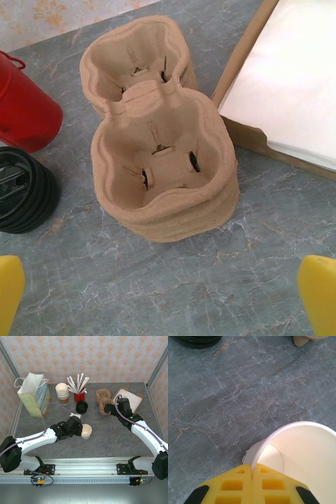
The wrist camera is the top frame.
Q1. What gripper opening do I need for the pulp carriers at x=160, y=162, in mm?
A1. Probably around 104 millimeters.

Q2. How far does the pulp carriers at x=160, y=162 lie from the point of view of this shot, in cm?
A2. The camera is 24.7 centimeters from the pulp carriers at x=160, y=162.

